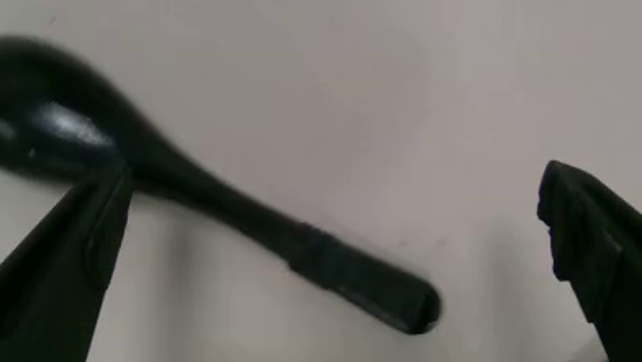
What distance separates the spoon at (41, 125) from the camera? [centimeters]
roughly 14.1 centimeters
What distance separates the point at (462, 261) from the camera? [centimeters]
roughly 19.7 centimeters
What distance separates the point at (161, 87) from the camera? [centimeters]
roughly 17.4 centimeters
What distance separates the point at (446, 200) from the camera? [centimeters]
roughly 19.8 centimeters
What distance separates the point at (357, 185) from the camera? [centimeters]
roughly 18.9 centimeters
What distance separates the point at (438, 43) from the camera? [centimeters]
roughly 20.5 centimeters
